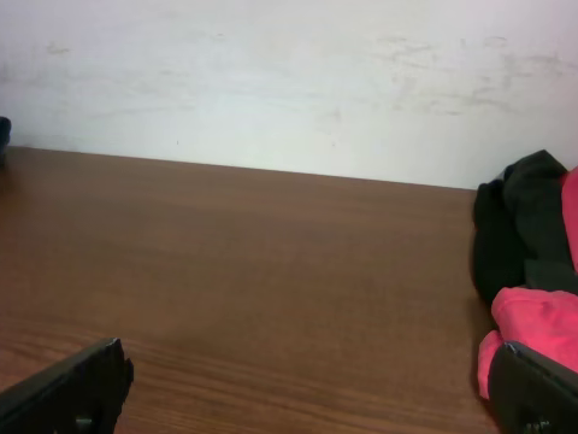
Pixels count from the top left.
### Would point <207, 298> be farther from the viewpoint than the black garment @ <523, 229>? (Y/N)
N

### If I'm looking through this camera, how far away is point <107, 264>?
~16.7 inches

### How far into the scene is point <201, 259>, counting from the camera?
~16.9 inches

